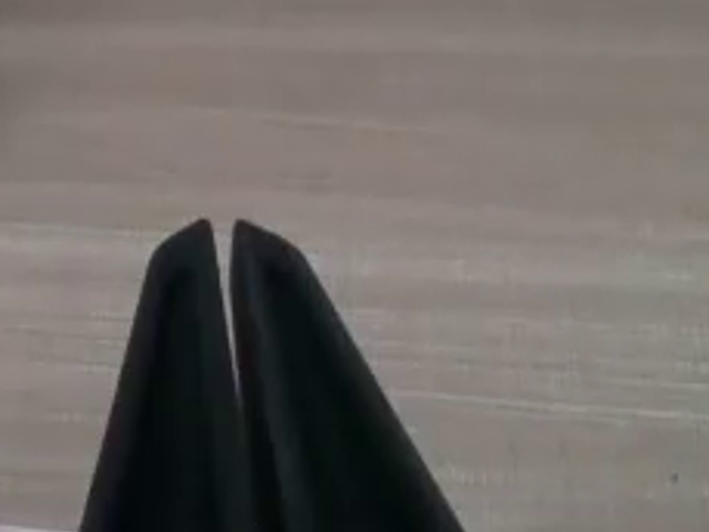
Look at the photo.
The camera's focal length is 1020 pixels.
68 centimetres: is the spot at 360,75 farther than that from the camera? No
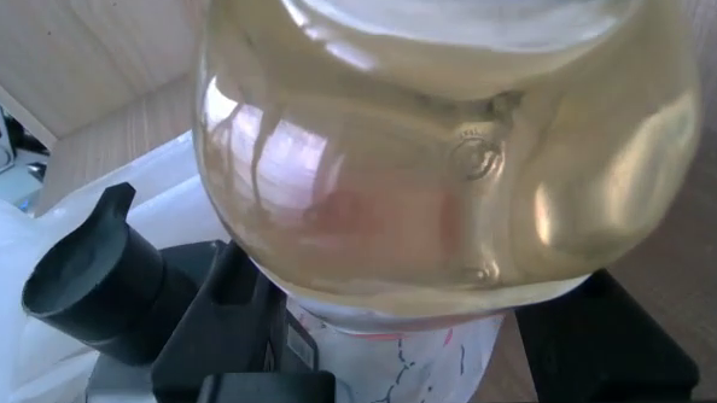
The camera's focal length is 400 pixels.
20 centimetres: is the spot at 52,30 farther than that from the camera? Yes
